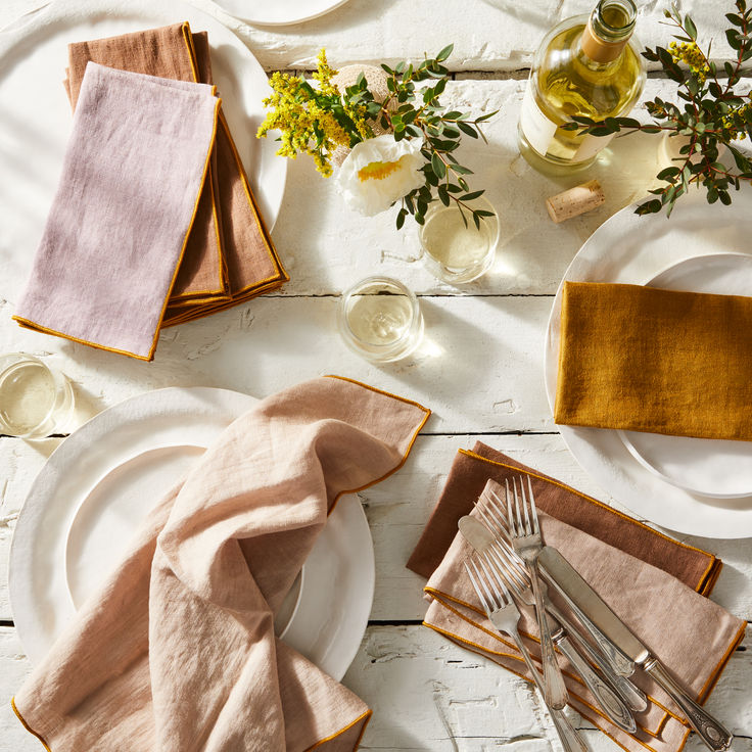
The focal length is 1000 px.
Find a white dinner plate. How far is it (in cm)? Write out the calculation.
Pixel: (115, 507)
Edges: (30, 491), (373, 577)
Apparent size = √((373 - 30)² + (577 - 491)²) = 354 px
Real size ≈ 28.2 cm
Depth = focal length · real size / apparent size = 1000 · 28.2 / 354 = 79.7 cm
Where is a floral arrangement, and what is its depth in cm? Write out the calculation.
Pixel: (379, 135)
Edges: (271, 84), (491, 213)
Apparent size = √((491 - 271)² + (213 - 84)²) = 255 px
Real size ≈ 17.7 cm
Depth = focal length · real size / apparent size = 1000 · 17.7 / 255 = 69.4 cm
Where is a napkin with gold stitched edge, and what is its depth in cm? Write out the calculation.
Pixel: (573, 515)
Edges: (444, 484), (708, 592)
Apparent size = √((708 - 444)² + (592 - 484)²) = 285 px
Real size ≈ 22.5 cm
Depth = focal length · real size / apparent size = 1000 · 22.5 / 285 = 78.9 cm
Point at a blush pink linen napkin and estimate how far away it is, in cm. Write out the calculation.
Pixel: (122, 209)
Edges: (83, 340), (160, 79)
Apparent size = √((160 - 83)² + (340 - 79)²) = 272 px
Real size ≈ 21.5 cm
Depth = focal length · real size / apparent size = 1000 · 21.5 / 272 = 79.0 cm
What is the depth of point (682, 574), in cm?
78.1
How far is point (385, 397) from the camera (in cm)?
80.8
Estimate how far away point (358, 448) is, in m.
0.77
